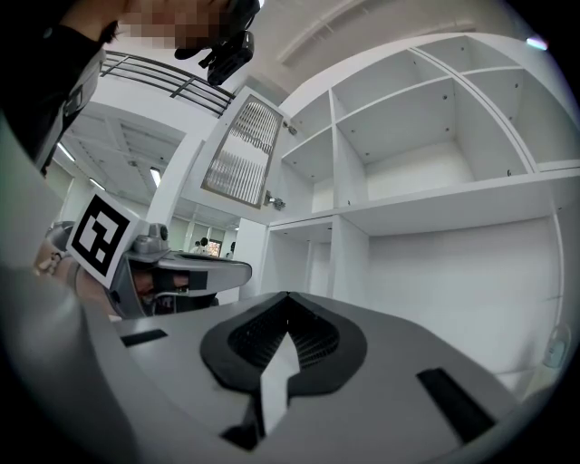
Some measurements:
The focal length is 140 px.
- Which one is more distant from the lens: the surface at (380, 187) or the surface at (248, 303)?
- The surface at (380, 187)
- hey which is further back, the surface at (316, 157) or the surface at (343, 198)
- The surface at (316, 157)
- What's the camera depth reading for the surface at (212, 189)?
- 14.9 inches
- From this vantage point, how far off is the surface at (250, 185)?
- 18.4 inches
- How far is the surface at (333, 130) to the surface at (250, 185)?
- 13.0 inches
- Can you tell how far the surface at (333, 130) is from the camera?
- 14.3 inches
- I want to know how far the surface at (316, 157) is from the surface at (380, 187).
- 11.1 inches
